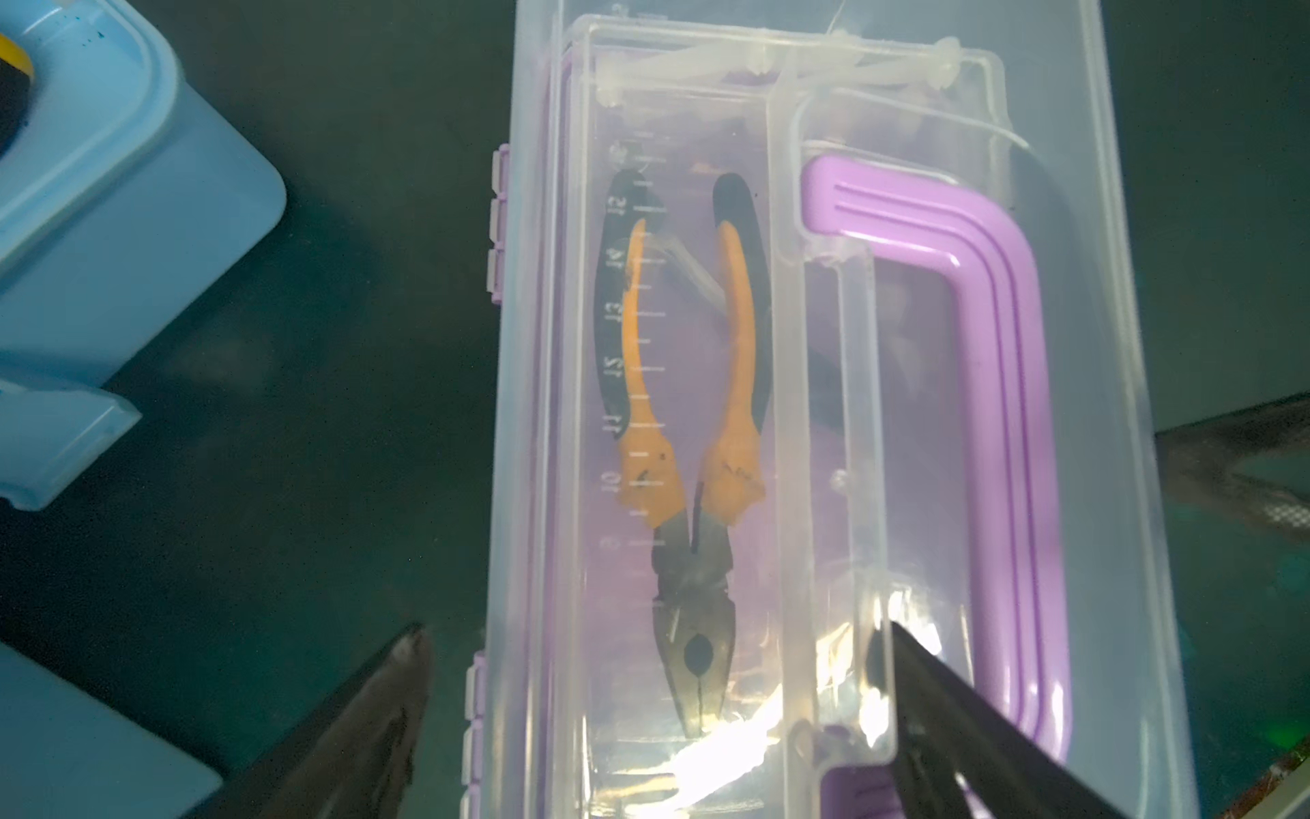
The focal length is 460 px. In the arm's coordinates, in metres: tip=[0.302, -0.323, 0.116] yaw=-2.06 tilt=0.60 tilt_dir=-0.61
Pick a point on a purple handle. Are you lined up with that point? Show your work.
Purple handle: at (925, 223)
Where the gripper would land, going straight down: (629, 558)
Offset right in the picture ≈ 0.067 m
Offset up in the picture ≈ 0.092 m
Picture right, in the arm's axes = (cos(yaw), sin(yaw)) = (cos(-2.06), sin(-2.06)) = (-0.470, -0.883)
Picture up, in the arm's axes = (-sin(yaw), cos(yaw)) = (0.883, -0.470)
Move = offset right × picture right + offset up × picture up = 0.067 × (-0.470, -0.883) + 0.092 × (0.883, -0.470) = (0.050, -0.102) m
Goal = tip + move = (0.302, -0.323) + (0.050, -0.102) = (0.352, -0.425) m
Distance to move = √(0.050² + (-0.102)²) = 0.114 m
Lined up (within 0.02 m)? 0.114 ≥ 0.02, so no
